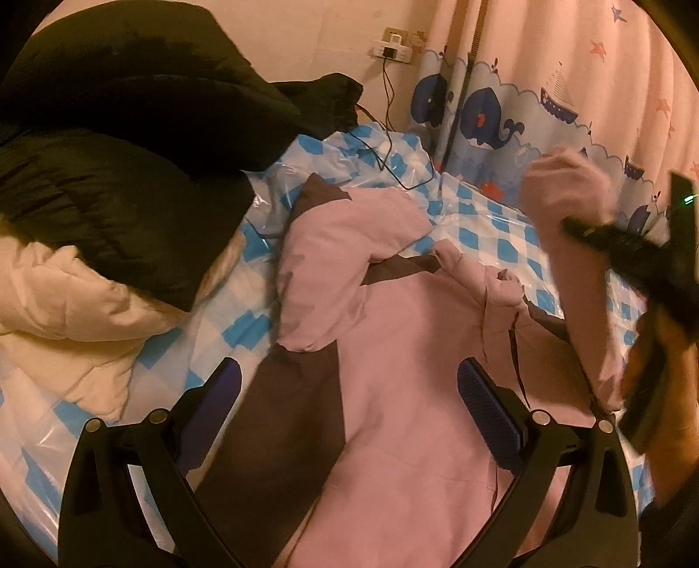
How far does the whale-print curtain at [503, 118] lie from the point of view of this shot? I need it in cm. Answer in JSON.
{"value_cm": 69.0}
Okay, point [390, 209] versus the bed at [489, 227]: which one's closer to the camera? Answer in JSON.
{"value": "point [390, 209]"}
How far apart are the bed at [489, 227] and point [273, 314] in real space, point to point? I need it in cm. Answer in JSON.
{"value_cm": 57.1}
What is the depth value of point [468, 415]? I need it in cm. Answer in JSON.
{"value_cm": 24.8}
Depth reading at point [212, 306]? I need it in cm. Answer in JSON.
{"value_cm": 28.9}
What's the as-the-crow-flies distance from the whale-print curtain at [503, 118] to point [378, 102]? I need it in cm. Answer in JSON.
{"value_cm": 45.8}
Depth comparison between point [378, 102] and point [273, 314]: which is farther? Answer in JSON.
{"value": "point [378, 102]"}
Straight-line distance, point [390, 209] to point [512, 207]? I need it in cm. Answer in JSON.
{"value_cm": 70.9}
